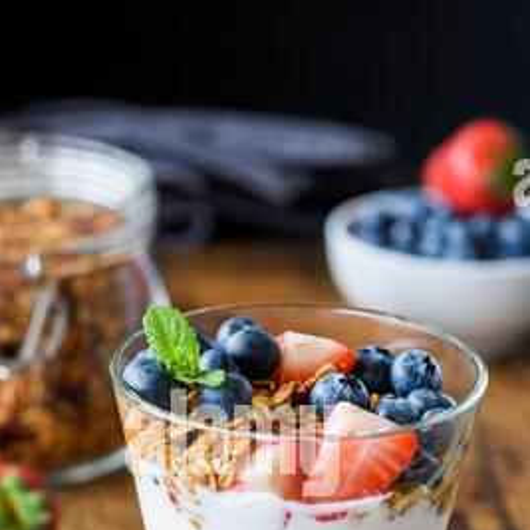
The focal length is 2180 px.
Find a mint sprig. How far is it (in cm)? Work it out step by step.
Pixel: (177, 346)
Opposite edges: (147, 308), (213, 388)
Size in the image = sqrt((213 - 147)**2 + (388 - 308)**2) = 104 px
Real size ~ 2.3 cm
Distance = focal length * real size / size in the image = 2180 * 2.3 / 104 = 48.2 cm
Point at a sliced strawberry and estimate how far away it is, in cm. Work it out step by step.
Pixel: (358, 457)
Opposite edges: (302, 495), (409, 431)
Size in the image = sqrt((409 - 302)**2 + (495 - 431)**2) = 125 px
Real size ~ 2.7 cm
Distance = focal length * real size / size in the image = 2180 * 2.7 / 125 = 47.1 cm
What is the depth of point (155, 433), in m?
0.482
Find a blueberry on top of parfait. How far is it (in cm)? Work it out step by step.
Pixel: (251, 350)
Opposite edges: (223, 326), (274, 370)
Size in the image = sqrt((274 - 223)**2 + (370 - 326)**2) = 67 px
Real size ~ 1.6 cm
Distance = focal length * real size / size in the image = 2180 * 1.6 / 67 = 52.1 cm
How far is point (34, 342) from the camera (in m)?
0.656
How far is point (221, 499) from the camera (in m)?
0.474
